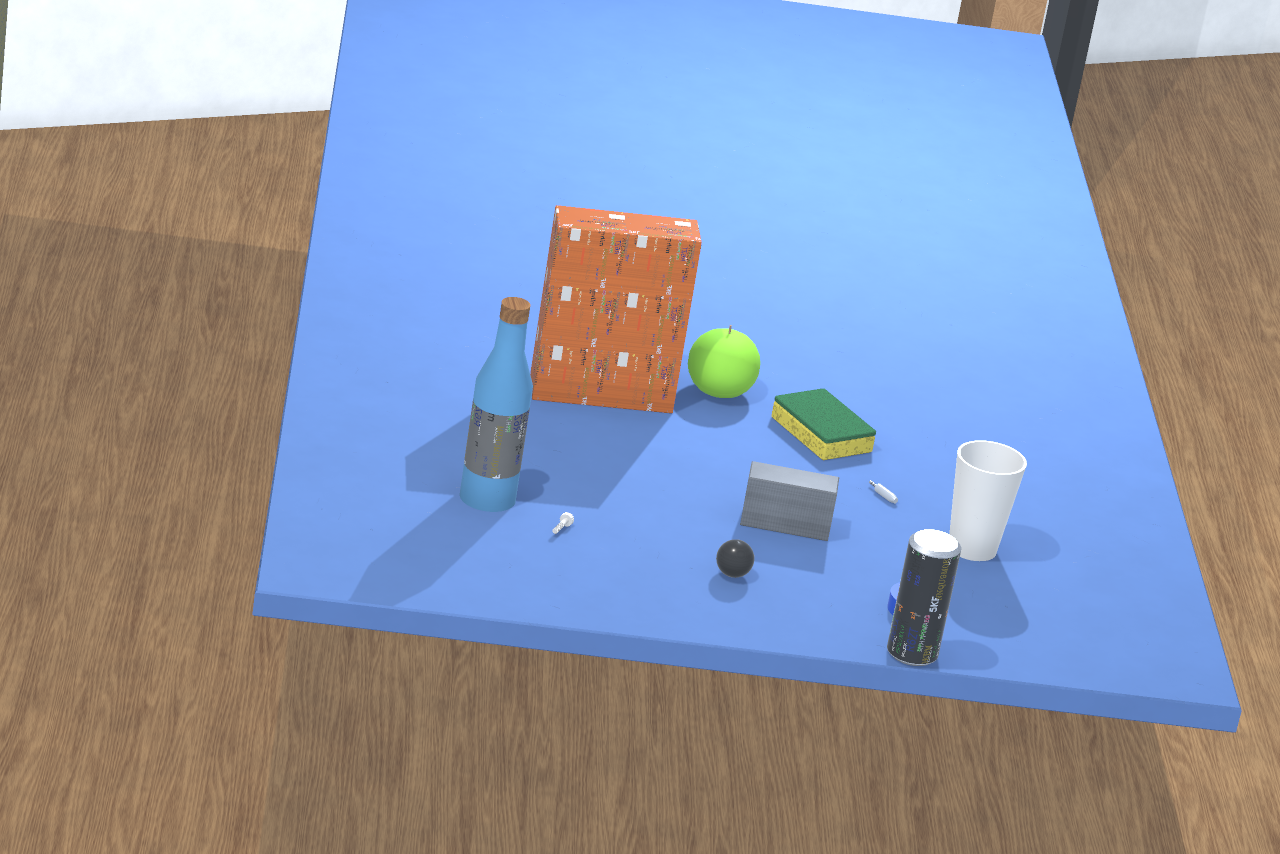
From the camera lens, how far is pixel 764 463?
13.038 feet

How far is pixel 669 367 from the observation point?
4147mm

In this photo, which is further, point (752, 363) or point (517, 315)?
point (752, 363)

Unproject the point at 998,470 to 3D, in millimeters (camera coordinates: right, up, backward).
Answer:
(384, -47, -3986)

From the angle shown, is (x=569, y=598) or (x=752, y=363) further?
(x=752, y=363)

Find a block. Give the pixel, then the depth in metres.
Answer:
(789, 501), 3.949 metres

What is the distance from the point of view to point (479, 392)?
12.678ft

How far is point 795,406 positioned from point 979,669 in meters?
0.511

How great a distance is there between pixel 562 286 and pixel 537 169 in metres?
0.652

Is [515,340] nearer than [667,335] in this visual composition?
Yes

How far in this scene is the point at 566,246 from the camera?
160.15 inches

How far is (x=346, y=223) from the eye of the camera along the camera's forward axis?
14.739 ft

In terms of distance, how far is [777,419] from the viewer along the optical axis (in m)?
4.191

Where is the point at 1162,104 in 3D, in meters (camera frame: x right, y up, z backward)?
(0.995, 0.614, -7.081)

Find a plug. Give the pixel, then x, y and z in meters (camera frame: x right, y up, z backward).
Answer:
[884, 492], at (0.267, -0.072, -4.067)

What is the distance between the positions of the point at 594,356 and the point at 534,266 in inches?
14.04

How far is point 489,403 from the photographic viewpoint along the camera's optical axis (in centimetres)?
385.9

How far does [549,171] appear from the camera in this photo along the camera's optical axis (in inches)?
185.75

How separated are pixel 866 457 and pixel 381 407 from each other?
1.783 ft
